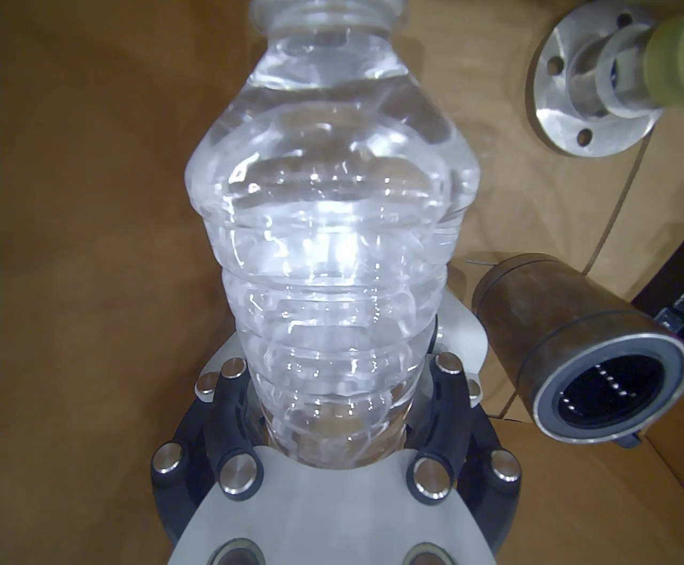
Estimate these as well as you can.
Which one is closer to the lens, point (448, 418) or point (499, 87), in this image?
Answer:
point (448, 418)
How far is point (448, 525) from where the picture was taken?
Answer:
5.5 centimetres
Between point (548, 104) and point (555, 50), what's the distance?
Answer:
2.1 centimetres
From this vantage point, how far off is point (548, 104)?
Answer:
10.1 centimetres
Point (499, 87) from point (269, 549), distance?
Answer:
17.4 centimetres
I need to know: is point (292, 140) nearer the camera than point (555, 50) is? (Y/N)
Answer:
Y
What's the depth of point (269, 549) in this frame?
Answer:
5.1 centimetres
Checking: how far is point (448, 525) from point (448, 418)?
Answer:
2.3 centimetres
